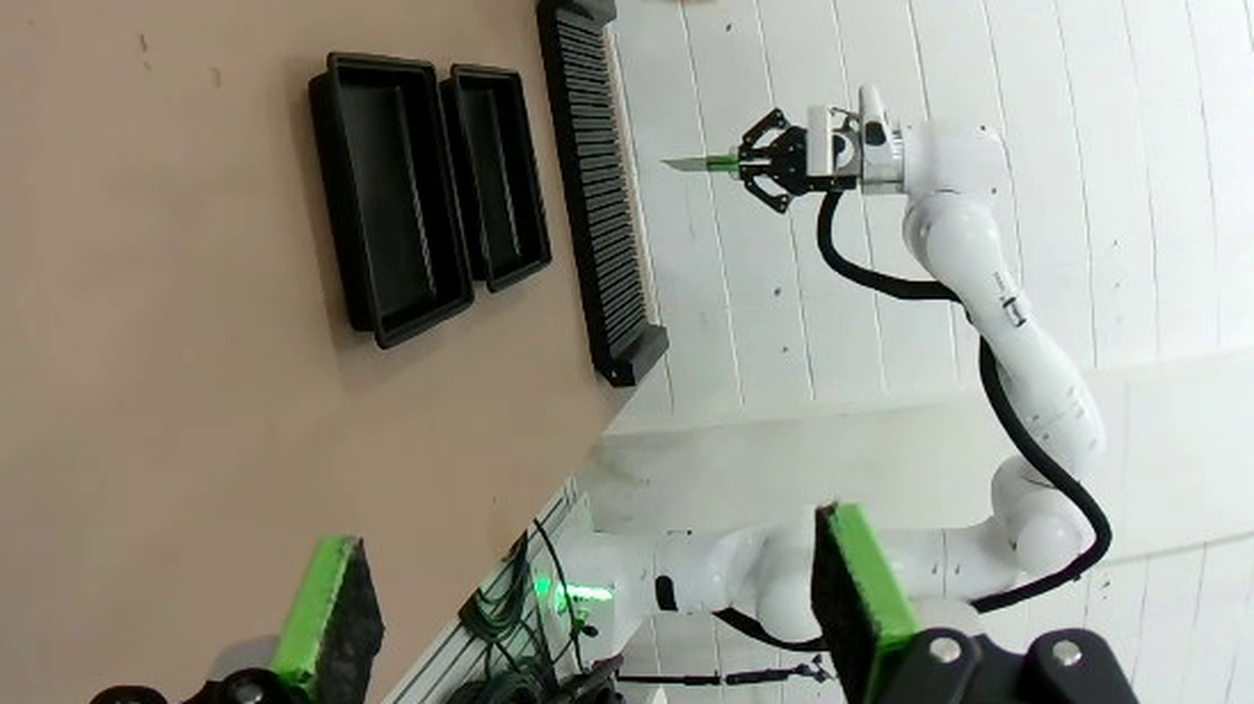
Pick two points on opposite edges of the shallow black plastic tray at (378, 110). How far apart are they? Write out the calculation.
Actual span ≈ 18.9 cm
Edges: (366, 56), (415, 331)
Span in the image = √((415 − 366)² + (331 − 56)²) = 279 px
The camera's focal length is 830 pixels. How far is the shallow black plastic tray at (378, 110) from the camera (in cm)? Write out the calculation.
Distance = focal length × actual span ÷ span in the image = 830 × 18.9 ÷ 279 = 56.2 cm
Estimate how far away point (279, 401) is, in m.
0.446
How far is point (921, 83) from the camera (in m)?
1.933
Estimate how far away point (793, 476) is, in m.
2.097
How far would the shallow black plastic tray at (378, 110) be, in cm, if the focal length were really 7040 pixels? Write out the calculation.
Distance = focal length × actual span ÷ span in the image = 7040 × 18.9 ÷ 279 = 476.9 cm
